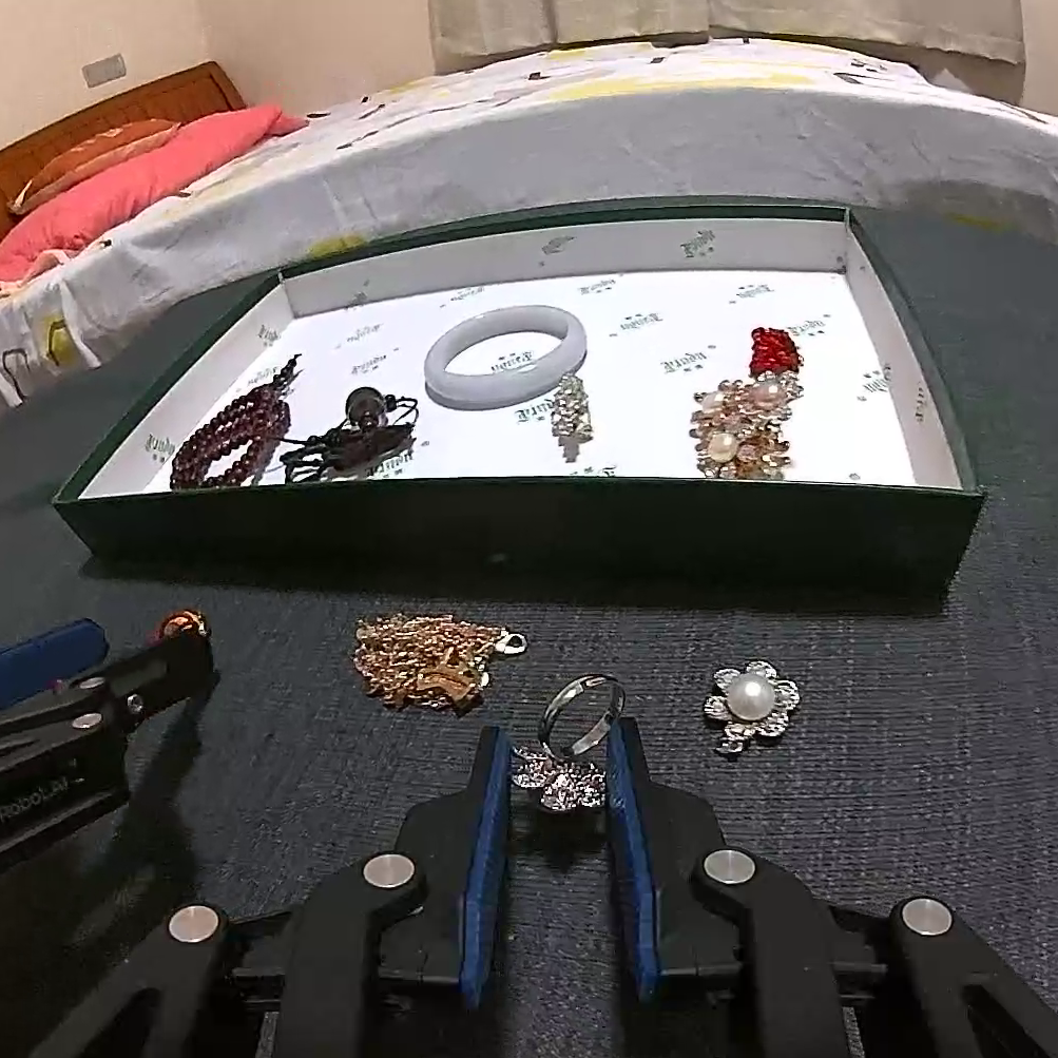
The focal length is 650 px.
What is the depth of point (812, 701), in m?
0.141
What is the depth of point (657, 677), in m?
0.153
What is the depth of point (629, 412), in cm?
22.2
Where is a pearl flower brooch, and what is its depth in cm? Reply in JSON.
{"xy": [752, 699], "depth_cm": 13.7}
